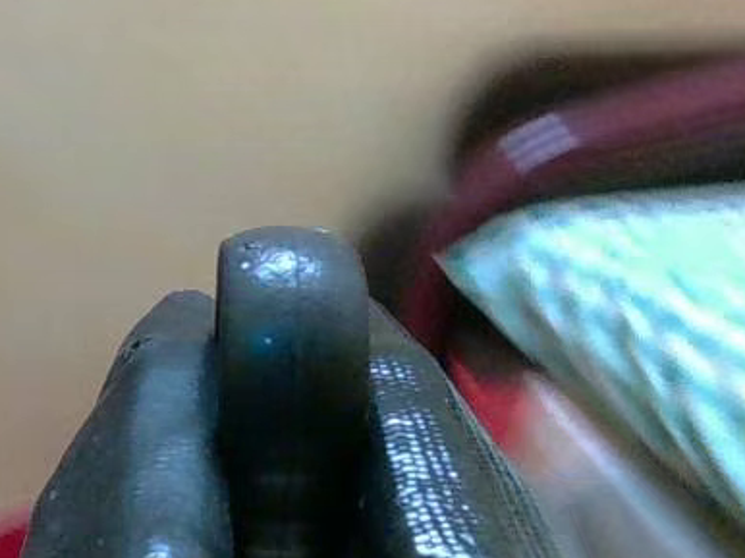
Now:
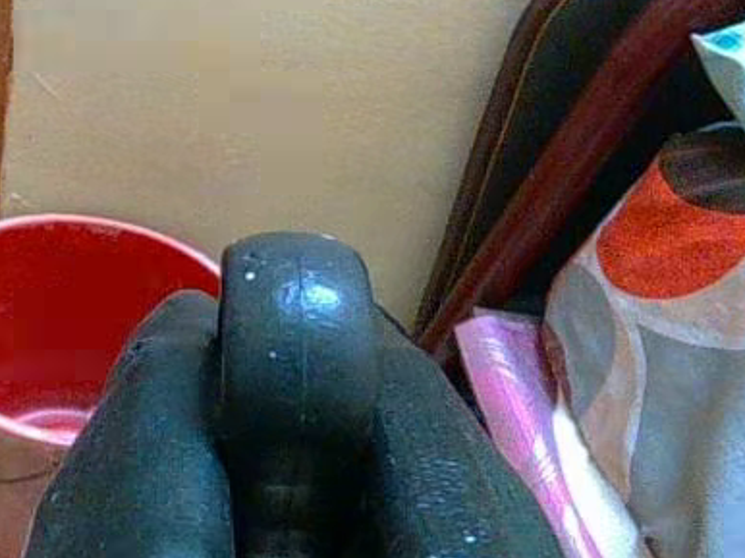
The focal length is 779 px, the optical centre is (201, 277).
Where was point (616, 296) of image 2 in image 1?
hidden
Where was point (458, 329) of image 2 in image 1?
hidden
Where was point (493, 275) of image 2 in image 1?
hidden
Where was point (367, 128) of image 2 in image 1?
hidden
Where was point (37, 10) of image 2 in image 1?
out of view
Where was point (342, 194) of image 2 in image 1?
hidden
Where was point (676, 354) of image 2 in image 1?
hidden
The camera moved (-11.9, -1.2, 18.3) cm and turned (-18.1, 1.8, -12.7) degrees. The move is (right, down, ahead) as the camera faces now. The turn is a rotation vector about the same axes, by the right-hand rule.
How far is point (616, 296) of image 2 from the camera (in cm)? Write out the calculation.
In image 1: hidden, so can't triangulate
Estimated depth ≈ 58.8 cm
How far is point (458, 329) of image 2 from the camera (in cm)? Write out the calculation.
In image 1: hidden, so can't triangulate
Estimated depth ≈ 70.5 cm
